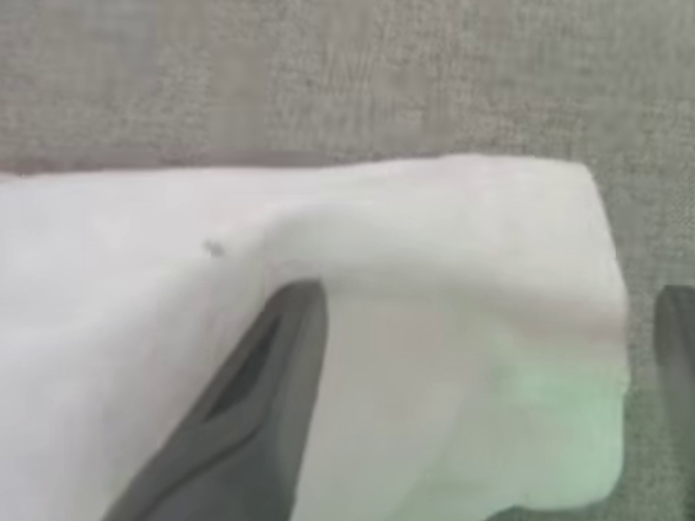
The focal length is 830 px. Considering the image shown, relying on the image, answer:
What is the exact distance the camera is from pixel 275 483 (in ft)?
0.287

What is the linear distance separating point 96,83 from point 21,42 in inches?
0.82

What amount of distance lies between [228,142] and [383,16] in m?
0.042

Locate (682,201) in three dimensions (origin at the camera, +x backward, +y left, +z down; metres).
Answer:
(-0.149, -0.063, -0.011)

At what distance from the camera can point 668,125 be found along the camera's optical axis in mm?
155

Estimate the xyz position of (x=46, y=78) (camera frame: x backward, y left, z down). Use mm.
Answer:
(-181, 61, -38)

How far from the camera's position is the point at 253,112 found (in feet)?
0.560

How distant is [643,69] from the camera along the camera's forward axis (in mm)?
159

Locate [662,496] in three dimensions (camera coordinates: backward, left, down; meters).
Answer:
(-0.135, -0.053, 0.040)

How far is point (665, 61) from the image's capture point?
159 mm

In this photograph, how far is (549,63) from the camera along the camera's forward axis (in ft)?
0.536

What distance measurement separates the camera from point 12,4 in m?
0.190

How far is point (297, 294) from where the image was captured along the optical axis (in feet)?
0.341

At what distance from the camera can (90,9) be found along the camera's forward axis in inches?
7.32
